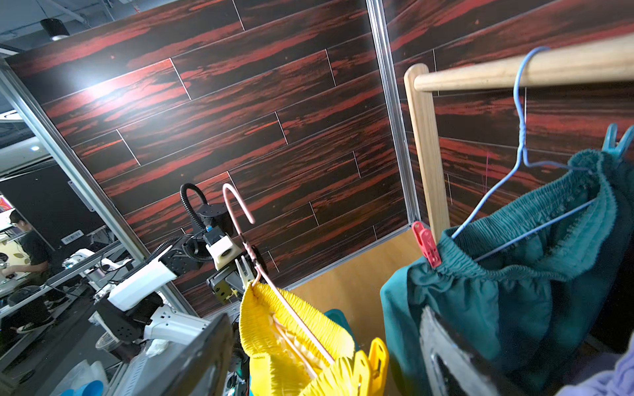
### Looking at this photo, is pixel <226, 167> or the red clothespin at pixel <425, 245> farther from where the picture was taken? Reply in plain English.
Pixel <226, 167>.

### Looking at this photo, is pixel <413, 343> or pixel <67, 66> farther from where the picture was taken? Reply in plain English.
Pixel <67, 66>.

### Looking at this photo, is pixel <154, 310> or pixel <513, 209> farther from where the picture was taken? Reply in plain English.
Pixel <154, 310>.

